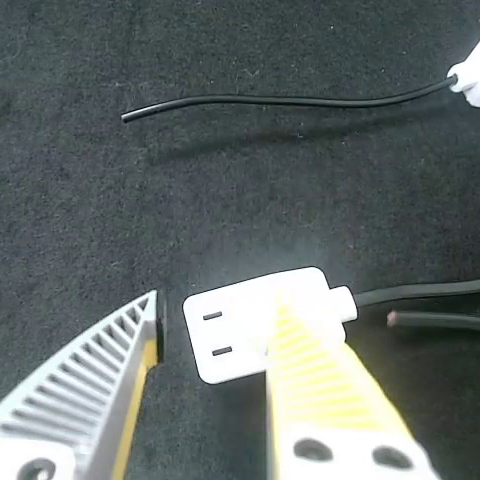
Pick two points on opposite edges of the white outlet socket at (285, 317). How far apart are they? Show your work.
True size ≈ 5.0 cm
Edge pixels: (191, 343), (353, 299)
Apparent size = √((353 - 191)² + (343 - 299)²) = 168 px
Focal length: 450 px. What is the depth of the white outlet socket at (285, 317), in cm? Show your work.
Distance = focal length · true size / apparent size = 450 · 5.0 / 168 = 13.4 cm
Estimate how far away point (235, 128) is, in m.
0.189
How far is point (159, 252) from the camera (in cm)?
17.6
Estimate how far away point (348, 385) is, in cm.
9.0
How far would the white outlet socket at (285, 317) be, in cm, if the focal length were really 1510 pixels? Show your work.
Distance = focal length · true size / apparent size = 1510 · 5.0 / 168 = 44.9 cm
